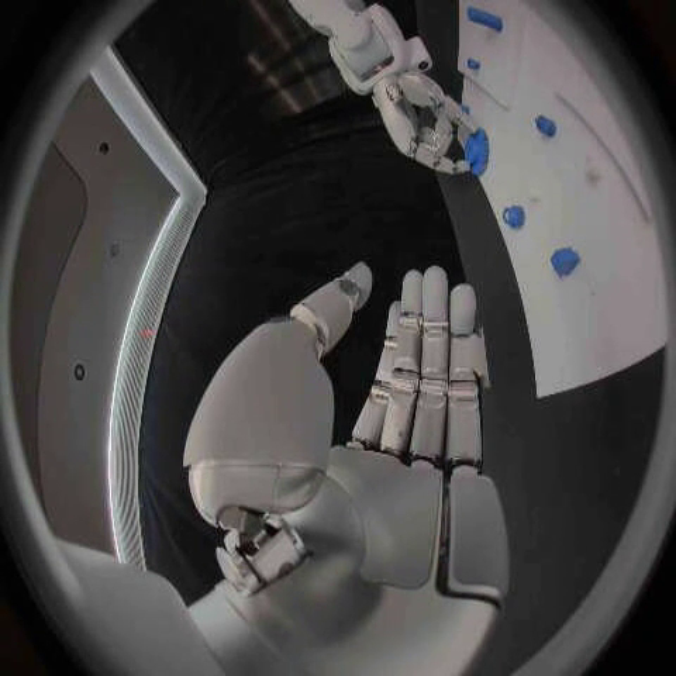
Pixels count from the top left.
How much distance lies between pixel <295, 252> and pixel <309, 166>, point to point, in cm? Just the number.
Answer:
57.4
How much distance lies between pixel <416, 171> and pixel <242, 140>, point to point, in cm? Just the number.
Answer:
140.8
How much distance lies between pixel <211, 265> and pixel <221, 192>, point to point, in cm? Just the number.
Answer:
75.6
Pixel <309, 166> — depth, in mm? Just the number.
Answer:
1042
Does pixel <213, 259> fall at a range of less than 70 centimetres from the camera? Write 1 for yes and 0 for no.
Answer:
0
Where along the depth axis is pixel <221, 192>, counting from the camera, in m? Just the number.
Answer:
1.343
